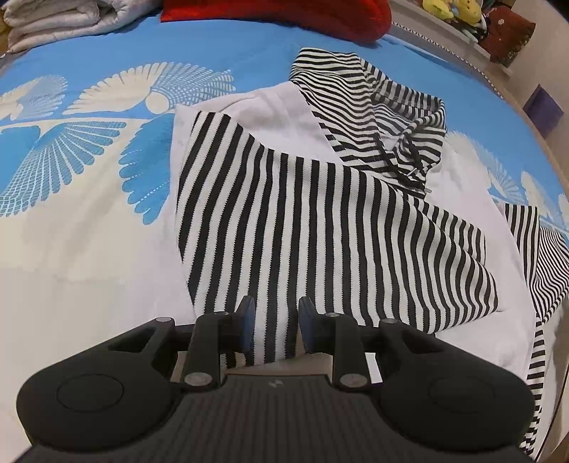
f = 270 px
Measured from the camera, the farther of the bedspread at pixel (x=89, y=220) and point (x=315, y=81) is point (x=315, y=81).
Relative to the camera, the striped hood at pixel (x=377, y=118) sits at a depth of 32.9 cm.
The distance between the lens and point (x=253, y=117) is 27.4 cm.
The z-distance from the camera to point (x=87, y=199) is 21.0 cm.
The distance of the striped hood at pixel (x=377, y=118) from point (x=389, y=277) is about 23.6 cm.
